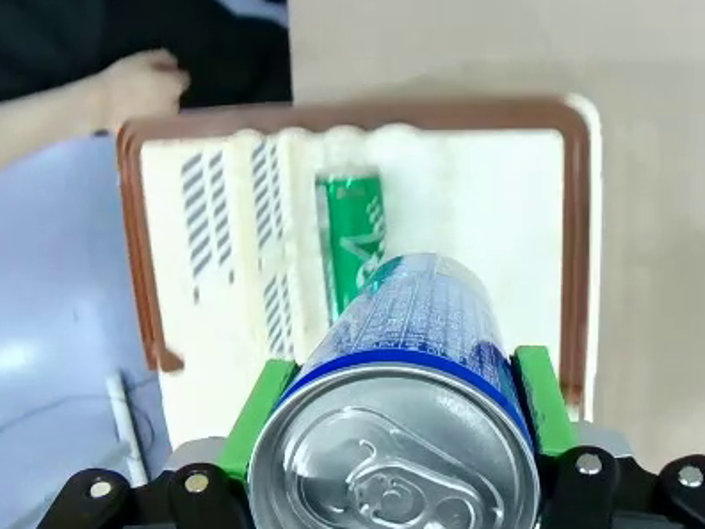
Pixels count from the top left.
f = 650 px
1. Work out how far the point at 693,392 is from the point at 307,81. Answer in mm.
401 millimetres
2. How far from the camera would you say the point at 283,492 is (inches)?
4.6 inches
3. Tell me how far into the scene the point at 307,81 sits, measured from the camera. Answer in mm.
510 millimetres
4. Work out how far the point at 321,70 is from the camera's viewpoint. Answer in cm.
50.3 centimetres
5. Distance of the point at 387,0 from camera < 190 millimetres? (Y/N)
N
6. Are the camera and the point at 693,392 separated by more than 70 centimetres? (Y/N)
N
